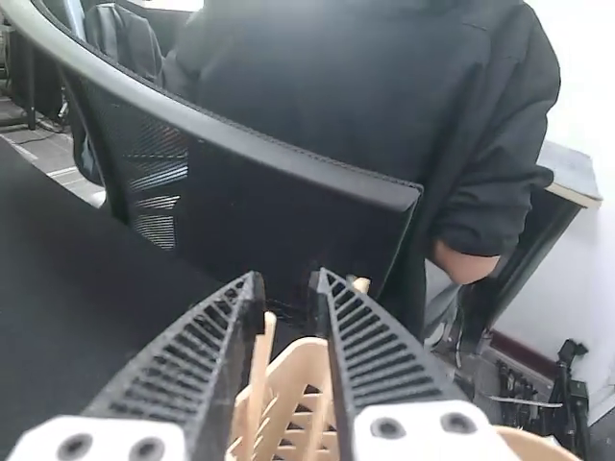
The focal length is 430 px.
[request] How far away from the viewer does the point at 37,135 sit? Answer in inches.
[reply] 63.2 in
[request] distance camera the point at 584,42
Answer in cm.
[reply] 112.4 cm
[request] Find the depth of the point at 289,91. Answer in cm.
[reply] 45.9 cm
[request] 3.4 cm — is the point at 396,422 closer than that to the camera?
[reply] No
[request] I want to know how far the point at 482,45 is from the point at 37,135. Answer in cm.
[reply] 169.0 cm
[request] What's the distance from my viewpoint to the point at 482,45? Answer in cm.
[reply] 42.2 cm
